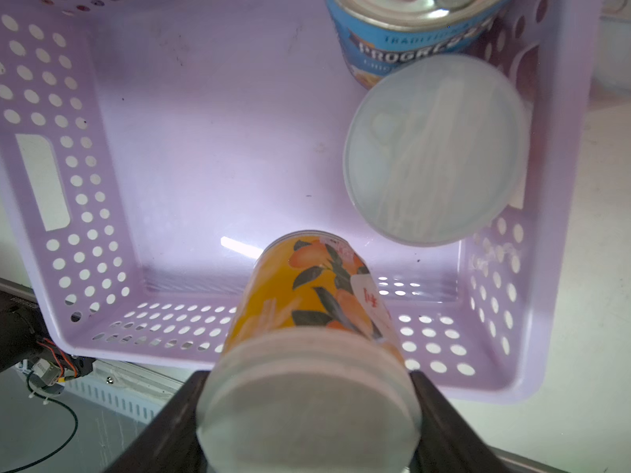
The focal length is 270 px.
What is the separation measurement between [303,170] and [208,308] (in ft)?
0.483

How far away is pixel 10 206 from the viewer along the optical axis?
189mm

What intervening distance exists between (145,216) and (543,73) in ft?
1.021

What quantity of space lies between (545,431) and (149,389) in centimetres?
41.2

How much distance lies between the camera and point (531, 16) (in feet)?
0.395

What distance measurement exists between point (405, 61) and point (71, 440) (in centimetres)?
60.4

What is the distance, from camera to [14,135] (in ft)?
0.615

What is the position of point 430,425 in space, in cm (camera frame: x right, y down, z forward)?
(2.9, 4.4, 6.6)

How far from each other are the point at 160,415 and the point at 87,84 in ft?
0.937

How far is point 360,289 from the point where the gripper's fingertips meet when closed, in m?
0.036

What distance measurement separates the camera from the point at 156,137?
0.791 feet

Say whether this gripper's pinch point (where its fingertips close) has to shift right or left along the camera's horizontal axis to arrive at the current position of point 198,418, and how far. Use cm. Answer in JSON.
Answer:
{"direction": "left", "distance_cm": 3.3}

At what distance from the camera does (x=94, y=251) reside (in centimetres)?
23.7

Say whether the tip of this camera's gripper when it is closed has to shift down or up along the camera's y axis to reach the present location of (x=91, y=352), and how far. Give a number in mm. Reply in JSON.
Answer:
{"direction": "down", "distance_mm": 36}

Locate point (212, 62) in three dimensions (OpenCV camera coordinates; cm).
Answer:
(-8.4, -13.2, 21.4)

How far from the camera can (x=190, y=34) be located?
0.212 m

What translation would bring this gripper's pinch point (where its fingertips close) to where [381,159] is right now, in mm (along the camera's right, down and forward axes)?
(31, -84, 29)

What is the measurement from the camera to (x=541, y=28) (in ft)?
0.371

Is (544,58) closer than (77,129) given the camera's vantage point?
Yes

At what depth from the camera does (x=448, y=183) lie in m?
0.118

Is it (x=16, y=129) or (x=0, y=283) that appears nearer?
(x=16, y=129)

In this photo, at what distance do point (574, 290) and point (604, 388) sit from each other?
82 millimetres

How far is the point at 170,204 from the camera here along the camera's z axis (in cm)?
25.6

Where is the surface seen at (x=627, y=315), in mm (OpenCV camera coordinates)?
(225, 53, 194)

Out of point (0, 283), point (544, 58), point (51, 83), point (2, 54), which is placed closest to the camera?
point (544, 58)

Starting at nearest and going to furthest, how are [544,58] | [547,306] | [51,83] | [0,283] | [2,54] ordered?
[544,58] → [547,306] → [2,54] → [51,83] → [0,283]

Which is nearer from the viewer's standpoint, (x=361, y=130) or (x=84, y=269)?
(x=361, y=130)
